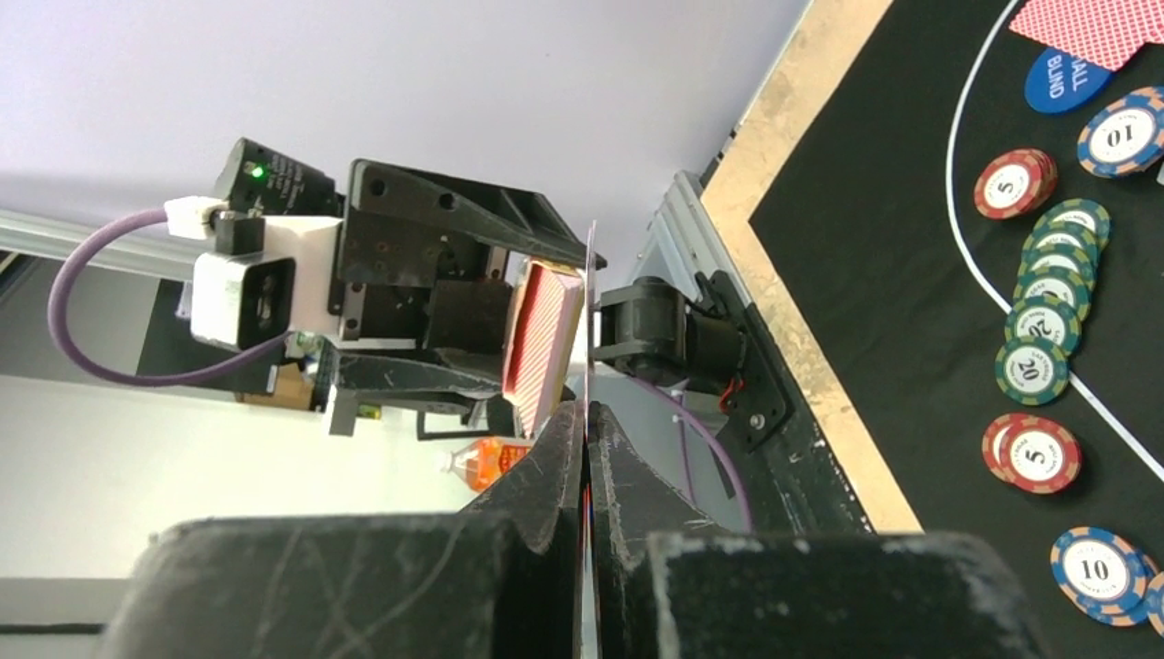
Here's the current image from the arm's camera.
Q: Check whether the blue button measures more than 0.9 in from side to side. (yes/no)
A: yes
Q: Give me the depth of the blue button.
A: Roughly 14 in from the viewpoint.
